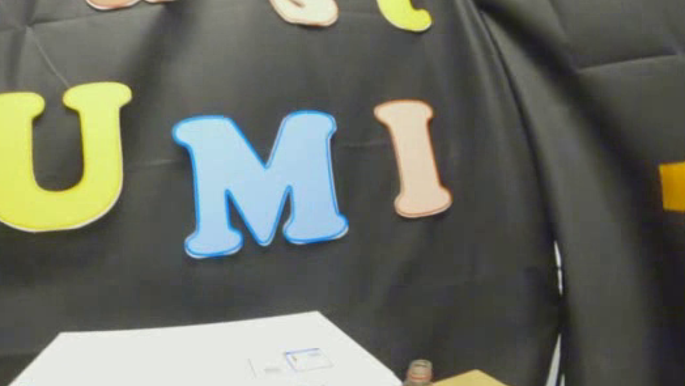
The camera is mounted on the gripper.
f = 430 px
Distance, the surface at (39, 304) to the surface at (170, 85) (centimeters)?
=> 61.0 cm
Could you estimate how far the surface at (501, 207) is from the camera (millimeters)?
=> 1180 mm
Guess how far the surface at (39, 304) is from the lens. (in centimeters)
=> 62.5 cm
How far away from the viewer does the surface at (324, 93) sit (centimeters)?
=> 102.6 cm
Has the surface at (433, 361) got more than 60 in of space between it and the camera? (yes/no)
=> no
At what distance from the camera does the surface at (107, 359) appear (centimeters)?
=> 44.5 cm
